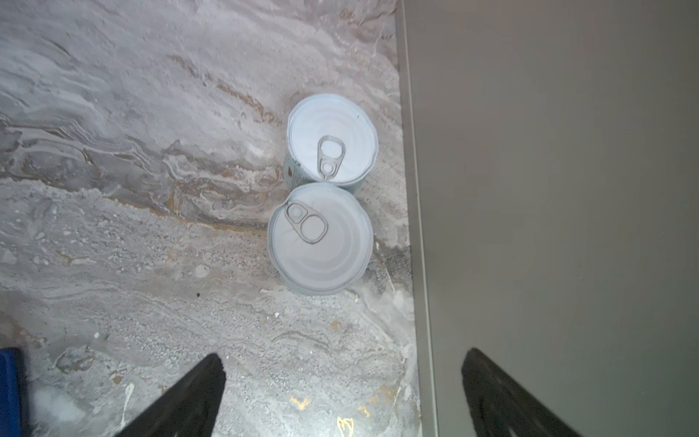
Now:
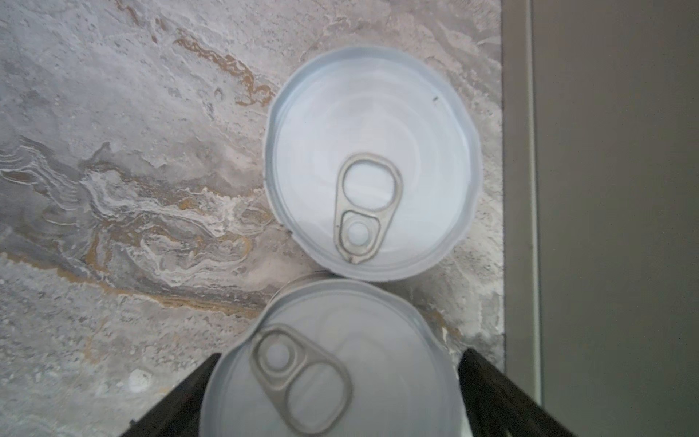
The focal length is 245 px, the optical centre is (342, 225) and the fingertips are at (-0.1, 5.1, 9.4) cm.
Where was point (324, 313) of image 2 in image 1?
[315, 196]
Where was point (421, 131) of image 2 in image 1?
[352, 129]
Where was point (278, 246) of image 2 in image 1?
[281, 197]
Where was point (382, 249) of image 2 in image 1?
[338, 174]
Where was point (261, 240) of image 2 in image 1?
[271, 194]
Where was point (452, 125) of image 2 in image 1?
[365, 127]
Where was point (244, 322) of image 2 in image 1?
[263, 239]
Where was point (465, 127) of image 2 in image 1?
[371, 128]
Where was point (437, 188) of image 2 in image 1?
[360, 151]
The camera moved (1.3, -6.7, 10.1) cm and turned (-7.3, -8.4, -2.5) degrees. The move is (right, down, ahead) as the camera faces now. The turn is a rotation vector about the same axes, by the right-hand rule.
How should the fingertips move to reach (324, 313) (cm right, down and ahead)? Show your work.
In image 1: (315, 196)
Lens distortion: small, but non-square pixels can throw off triangulation
Estimated depth ≈ 7.3 cm
Right of the camera = (x - centre x) · depth / focal length = (324 - 342) · 7.3 / 245 = -0.5 cm
Down from the camera = (y - centre y) · depth / focal length = (313 - 225) · 7.3 / 245 = 2.6 cm
From the fingertips = (right, down, depth) - fingertips = (-0.5, 2.6, 7.3) - (-0.1, 5.1, 9.4) = (-0.4, -2.5, -2.1) cm
Between the fingers? no
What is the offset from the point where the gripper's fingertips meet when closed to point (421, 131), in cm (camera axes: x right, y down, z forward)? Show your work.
In image 1: (352, 129)
Lens distortion: small, but non-square pixels can throw off triangulation
Estimated depth ≈ 8.5 cm
Right of the camera ≈ 2.7 cm
Down from the camera ≈ -3.0 cm
From the fingertips = (right, down, depth) - fingertips = (2.7, -3.0, 8.5) - (-0.1, 5.1, 9.4) = (2.8, -8.1, -0.9) cm
Between the fingers? no
